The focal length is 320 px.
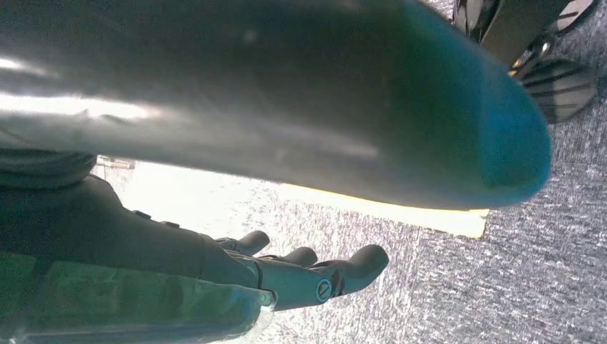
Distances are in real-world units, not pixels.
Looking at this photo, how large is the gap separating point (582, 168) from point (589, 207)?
0.055 m

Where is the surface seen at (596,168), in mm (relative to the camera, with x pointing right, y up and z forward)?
(401, 3, 434)

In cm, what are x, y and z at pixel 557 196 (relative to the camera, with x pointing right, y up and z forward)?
(36.8, -3.6, 45.8)

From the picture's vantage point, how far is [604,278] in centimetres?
41.0

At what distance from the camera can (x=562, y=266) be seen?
0.440 metres

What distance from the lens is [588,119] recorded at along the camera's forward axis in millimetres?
450

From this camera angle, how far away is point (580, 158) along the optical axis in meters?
0.448

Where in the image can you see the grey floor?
(515,286)

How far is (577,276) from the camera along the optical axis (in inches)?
16.84

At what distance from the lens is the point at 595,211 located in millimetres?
427

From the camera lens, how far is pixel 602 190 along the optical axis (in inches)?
16.79

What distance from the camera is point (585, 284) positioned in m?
0.421
